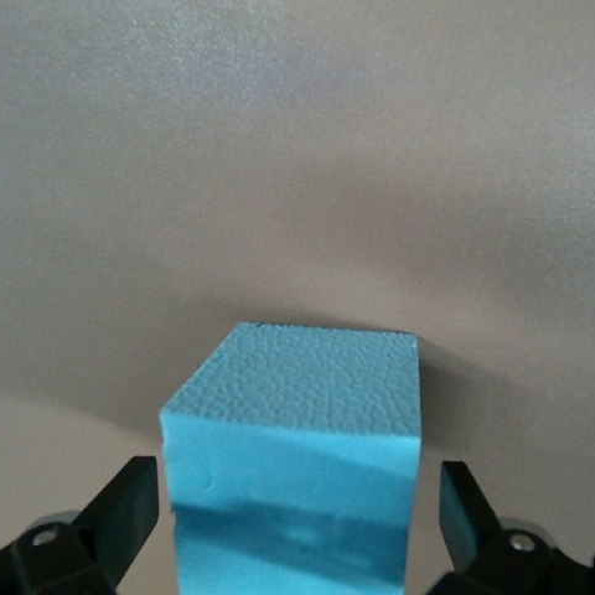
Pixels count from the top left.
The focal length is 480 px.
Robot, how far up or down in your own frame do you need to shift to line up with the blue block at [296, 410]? up: 4.1 centimetres
